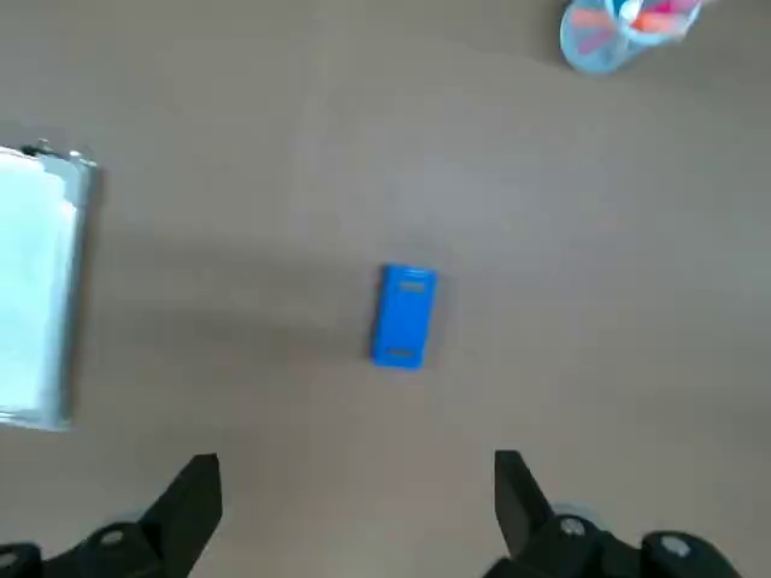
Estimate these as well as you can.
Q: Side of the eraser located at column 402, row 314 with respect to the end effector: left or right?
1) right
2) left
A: 1)
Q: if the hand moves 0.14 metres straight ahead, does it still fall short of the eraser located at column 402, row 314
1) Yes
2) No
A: 1)
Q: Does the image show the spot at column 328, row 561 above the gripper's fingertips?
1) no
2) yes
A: 1)
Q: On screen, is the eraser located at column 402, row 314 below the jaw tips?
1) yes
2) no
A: 2)
